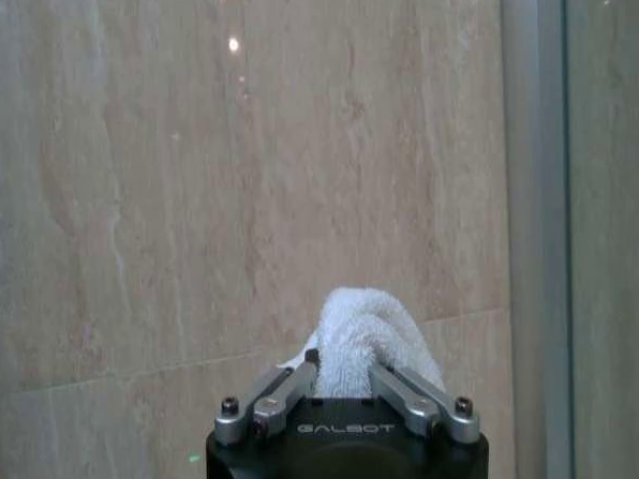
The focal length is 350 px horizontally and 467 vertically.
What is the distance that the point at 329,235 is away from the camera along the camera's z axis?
1.057 ft

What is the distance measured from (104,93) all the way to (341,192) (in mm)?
214

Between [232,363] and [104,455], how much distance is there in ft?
0.436

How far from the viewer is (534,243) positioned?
0.311m

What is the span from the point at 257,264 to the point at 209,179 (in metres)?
0.071

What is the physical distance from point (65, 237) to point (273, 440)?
27.8 centimetres

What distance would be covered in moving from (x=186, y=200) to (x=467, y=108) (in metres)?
0.265

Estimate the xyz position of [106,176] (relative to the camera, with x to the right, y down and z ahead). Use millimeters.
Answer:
(-184, -41, 302)

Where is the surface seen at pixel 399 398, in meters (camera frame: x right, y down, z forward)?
(0.032, 0.048, 0.139)

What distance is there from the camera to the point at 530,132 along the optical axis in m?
0.306

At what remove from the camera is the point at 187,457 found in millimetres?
323

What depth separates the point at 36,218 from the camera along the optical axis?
29.9cm

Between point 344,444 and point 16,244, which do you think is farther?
point 16,244

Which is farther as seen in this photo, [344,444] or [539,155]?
[539,155]

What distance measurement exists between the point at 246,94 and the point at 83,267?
18.3 centimetres

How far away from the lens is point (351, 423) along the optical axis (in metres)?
0.133

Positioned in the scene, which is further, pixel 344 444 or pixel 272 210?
pixel 272 210

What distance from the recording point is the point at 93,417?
314 mm

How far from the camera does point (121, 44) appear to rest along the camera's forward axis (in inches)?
11.68

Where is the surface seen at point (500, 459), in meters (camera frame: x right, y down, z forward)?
(0.182, 0.166, 0.350)

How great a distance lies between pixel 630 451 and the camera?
36.5cm
